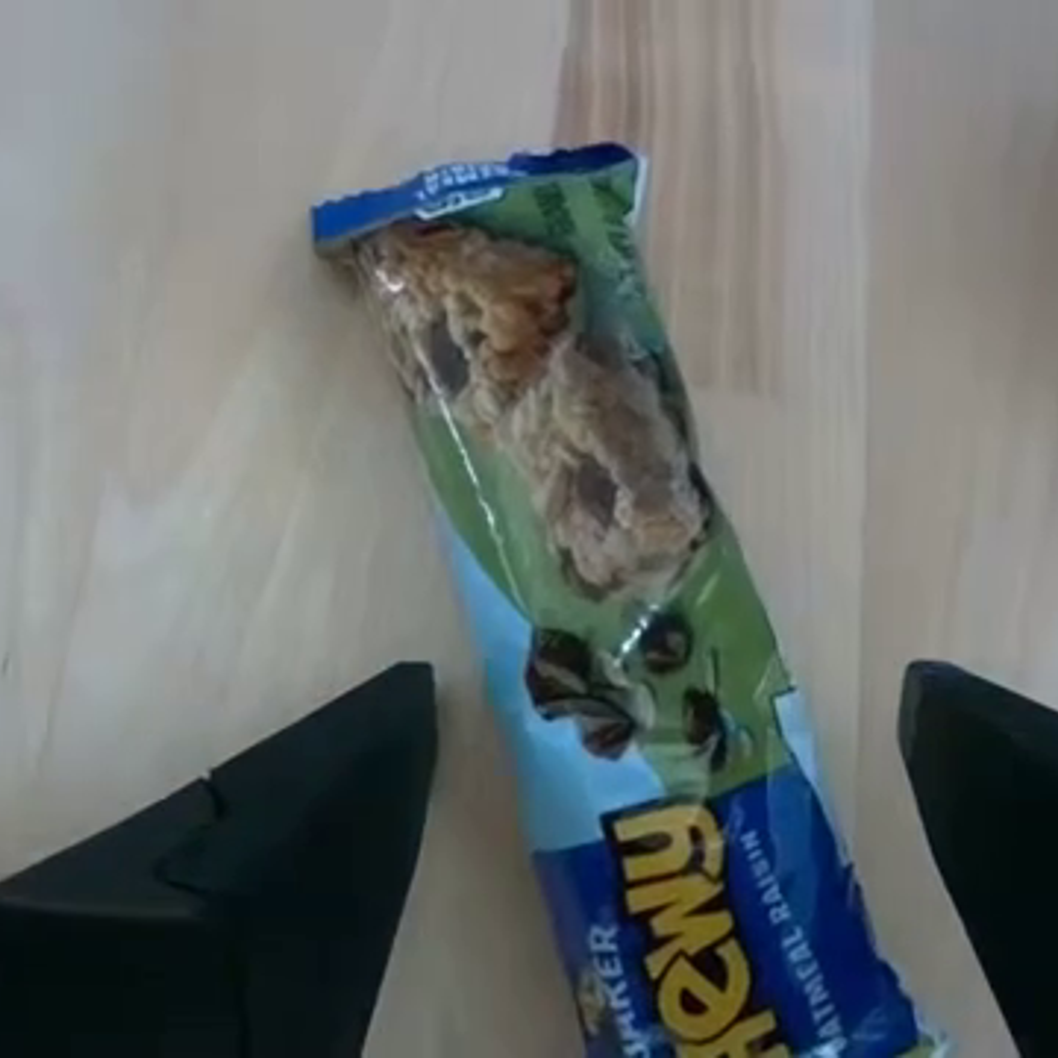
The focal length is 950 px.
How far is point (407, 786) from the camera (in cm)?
9.5
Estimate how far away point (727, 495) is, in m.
0.124
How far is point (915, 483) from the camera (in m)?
0.130
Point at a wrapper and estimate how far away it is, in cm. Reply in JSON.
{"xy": [721, 956], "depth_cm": 9.2}
